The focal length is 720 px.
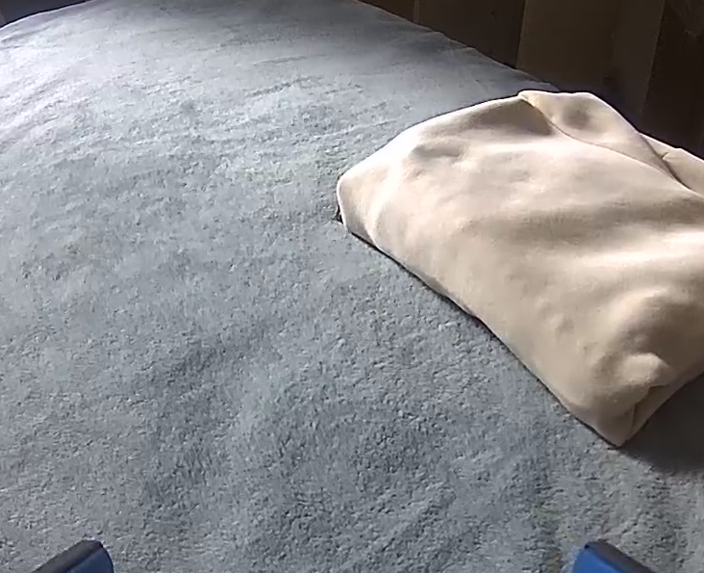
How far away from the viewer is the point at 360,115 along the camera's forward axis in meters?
0.60

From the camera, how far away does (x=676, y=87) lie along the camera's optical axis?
1362mm

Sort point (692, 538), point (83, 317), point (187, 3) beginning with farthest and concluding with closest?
point (187, 3) → point (83, 317) → point (692, 538)

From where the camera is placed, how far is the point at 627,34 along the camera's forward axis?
143.6 centimetres

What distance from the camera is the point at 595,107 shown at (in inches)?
19.90

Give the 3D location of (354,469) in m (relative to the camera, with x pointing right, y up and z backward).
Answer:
(0.001, -0.080, -0.308)

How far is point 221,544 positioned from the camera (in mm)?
280

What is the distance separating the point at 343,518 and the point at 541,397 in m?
0.12

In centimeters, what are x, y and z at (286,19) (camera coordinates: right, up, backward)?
(-7.6, 31.8, -81.0)

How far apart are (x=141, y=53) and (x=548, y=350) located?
1.871 feet

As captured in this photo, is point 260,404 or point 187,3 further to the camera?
point 187,3

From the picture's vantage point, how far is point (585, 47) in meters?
1.38

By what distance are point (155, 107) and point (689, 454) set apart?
0.51 meters

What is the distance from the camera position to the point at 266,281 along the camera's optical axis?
0.41 metres

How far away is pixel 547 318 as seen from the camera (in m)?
0.34

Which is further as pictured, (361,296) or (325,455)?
(361,296)

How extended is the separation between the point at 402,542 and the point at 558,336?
0.407ft

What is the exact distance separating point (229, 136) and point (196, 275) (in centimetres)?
18.4

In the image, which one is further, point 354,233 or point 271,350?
point 354,233

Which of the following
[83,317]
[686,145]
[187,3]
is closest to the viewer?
[83,317]

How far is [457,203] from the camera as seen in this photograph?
383mm

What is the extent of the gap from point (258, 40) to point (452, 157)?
40.8cm

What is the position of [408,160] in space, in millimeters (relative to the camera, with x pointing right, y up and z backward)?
(33, 74, -415)
